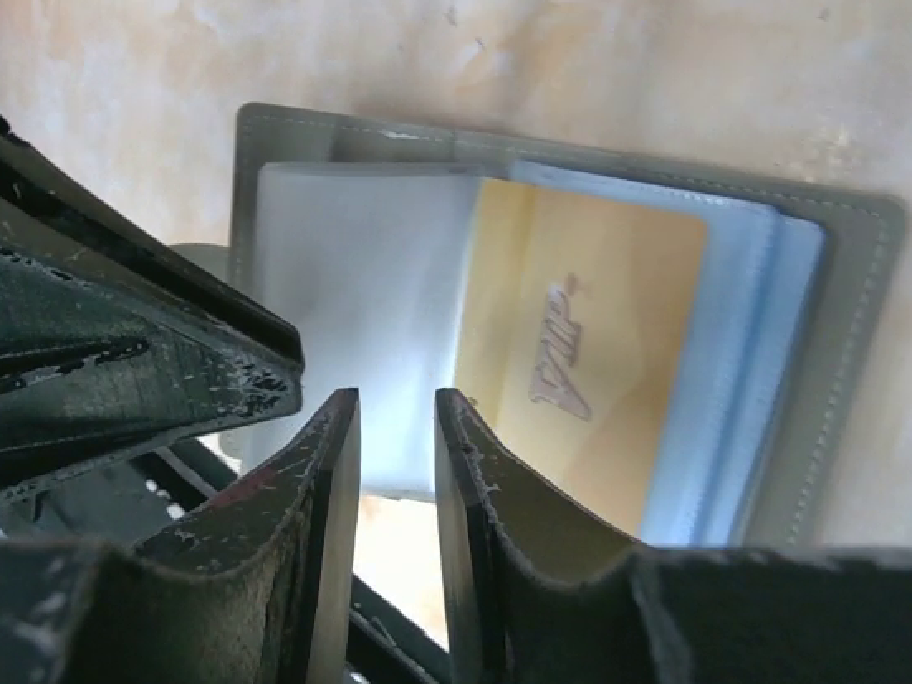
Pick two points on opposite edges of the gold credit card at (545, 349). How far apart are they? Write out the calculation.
Physical size ≈ 5.2 cm
Endpoints: (460, 332), (674, 377)
Apparent size = √((674 - 460)² + (377 - 332)²) = 219 px
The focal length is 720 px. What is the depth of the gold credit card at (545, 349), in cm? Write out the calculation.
Distance = focal length · physical size / apparent size = 720 · 5.2 / 219 = 17.1 cm
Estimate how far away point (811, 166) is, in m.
0.142
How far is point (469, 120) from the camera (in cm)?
18.9
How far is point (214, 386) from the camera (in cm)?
15.0
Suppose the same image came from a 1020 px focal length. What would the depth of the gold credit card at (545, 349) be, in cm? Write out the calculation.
Distance = focal length · physical size / apparent size = 1020 · 5.2 / 219 = 24.2 cm
